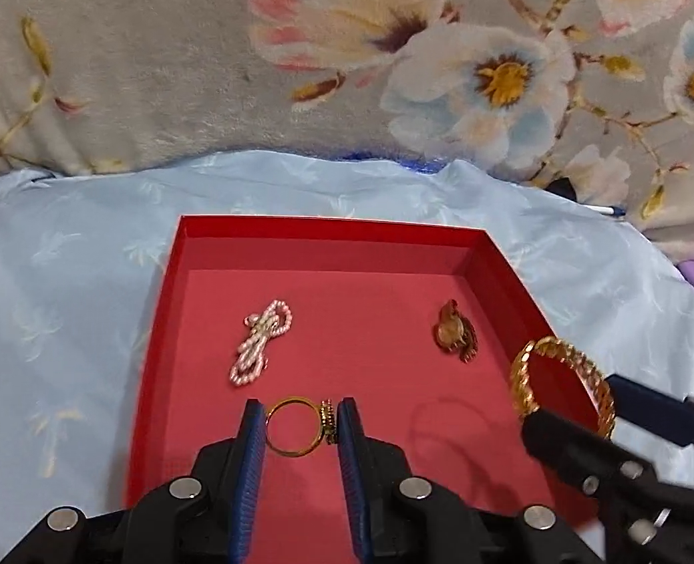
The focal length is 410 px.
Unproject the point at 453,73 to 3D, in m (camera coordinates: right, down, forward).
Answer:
(0.112, -0.212, 0.372)

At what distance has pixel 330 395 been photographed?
0.774ft

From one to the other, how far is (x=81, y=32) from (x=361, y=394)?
39.7 centimetres

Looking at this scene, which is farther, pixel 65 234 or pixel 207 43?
pixel 207 43

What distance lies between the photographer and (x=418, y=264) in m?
0.335

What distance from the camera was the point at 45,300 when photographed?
0.236 metres

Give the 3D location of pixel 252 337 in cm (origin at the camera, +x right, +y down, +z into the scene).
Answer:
(-5.6, 3.3, 23.9)

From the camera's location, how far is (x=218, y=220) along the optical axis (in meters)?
0.278

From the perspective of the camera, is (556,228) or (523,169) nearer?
(556,228)

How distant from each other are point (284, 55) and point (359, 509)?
14.89 inches

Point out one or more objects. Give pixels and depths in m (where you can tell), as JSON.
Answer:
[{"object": "thin gold ring", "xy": [296, 428]}, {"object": "red tray", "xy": [159, 371], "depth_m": 0.192}, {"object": "bangle", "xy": [560, 377]}]

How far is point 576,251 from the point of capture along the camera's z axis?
1.268ft

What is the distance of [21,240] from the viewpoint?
0.268 m

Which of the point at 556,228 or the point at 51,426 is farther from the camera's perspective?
the point at 556,228

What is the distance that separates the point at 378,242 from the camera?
31.5 centimetres

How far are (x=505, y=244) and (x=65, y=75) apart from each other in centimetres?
46.3

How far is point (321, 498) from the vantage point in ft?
0.610

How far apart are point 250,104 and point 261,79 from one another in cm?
3.0
